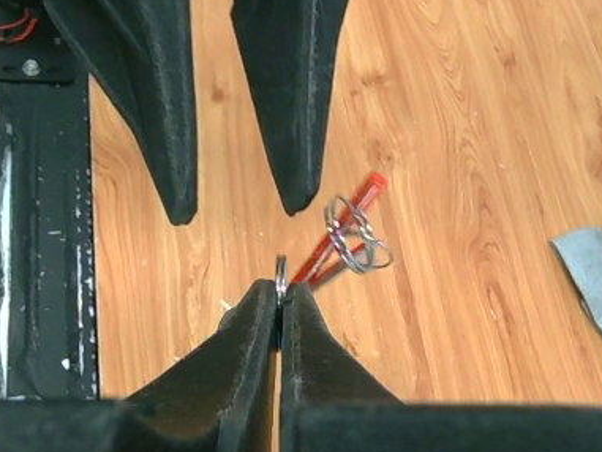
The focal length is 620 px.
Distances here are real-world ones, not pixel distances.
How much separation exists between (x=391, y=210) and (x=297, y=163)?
1.453ft

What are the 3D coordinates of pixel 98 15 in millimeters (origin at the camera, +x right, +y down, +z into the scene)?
(-54, -56, 163)

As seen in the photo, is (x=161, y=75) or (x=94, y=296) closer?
(x=161, y=75)

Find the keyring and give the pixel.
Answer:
[348,233]

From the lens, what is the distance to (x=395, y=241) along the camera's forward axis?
57.6 centimetres

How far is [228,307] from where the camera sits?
1.671 ft

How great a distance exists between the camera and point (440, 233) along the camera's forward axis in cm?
59.3

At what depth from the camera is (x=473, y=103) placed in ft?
2.19

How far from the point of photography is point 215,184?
1.796 ft

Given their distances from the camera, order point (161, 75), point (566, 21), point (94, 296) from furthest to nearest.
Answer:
point (566, 21)
point (94, 296)
point (161, 75)

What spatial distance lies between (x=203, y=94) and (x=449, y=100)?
0.869ft

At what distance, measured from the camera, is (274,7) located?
156 millimetres

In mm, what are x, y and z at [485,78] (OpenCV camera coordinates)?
(208, -166, 686)

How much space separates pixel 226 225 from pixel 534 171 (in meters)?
0.34

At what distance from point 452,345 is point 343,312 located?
106mm

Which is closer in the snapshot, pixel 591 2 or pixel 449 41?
pixel 449 41

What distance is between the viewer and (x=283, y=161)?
16.0 centimetres

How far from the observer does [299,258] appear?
1.779 ft
